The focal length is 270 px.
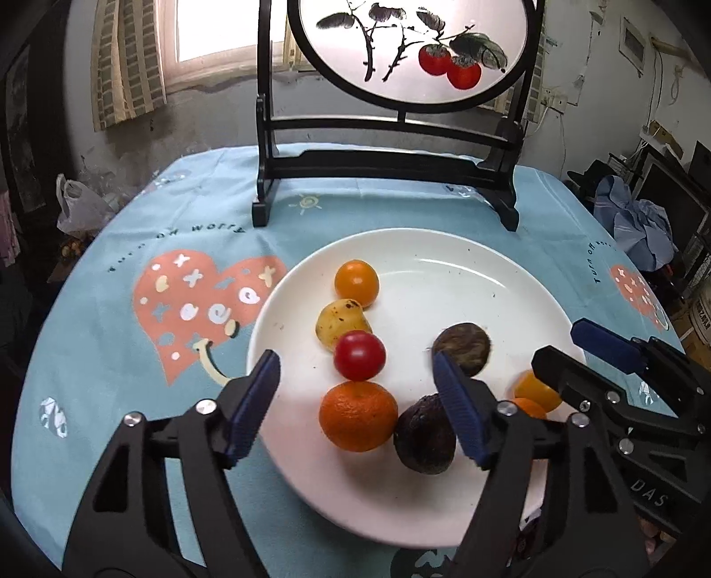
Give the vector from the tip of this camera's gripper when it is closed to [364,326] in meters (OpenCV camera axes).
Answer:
(0.006, -0.006, 0.048)

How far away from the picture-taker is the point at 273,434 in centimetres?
12.9

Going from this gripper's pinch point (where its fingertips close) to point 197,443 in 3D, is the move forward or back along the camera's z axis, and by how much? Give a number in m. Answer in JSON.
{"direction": "back", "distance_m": 0.075}

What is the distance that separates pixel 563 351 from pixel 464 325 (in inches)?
4.14

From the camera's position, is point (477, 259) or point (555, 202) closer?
point (477, 259)

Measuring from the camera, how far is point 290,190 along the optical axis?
0.359 m

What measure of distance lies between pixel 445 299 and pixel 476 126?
3.091ft

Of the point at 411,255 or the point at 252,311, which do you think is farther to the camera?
the point at 411,255

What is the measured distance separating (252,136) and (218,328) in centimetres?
88.2

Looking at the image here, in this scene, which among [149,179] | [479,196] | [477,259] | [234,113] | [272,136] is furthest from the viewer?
[149,179]

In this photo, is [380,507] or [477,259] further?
[477,259]

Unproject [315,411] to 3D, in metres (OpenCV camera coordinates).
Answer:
(-0.026, 0.083, 0.161)

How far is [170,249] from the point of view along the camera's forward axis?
243mm

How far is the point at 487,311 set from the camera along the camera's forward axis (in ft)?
0.746

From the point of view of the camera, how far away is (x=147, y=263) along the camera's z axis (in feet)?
0.728

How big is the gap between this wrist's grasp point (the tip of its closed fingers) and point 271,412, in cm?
6.5

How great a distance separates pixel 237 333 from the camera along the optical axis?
0.196 m

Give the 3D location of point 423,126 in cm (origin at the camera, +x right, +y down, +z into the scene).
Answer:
(8.8, -20.0, 30.3)

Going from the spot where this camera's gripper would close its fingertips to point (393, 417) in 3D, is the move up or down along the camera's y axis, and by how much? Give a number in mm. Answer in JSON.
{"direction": "down", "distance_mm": 38}

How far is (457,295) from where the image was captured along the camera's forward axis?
0.239 metres

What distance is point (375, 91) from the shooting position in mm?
276

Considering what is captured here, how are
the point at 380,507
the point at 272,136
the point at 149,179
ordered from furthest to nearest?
the point at 149,179 → the point at 272,136 → the point at 380,507

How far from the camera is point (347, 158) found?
13.12 inches

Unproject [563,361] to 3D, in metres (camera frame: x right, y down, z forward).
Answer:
(0.096, 0.036, 0.095)

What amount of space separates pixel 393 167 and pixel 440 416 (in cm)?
31.3

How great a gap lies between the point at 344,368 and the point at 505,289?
0.580ft

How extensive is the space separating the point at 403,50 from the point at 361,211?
21.5 cm
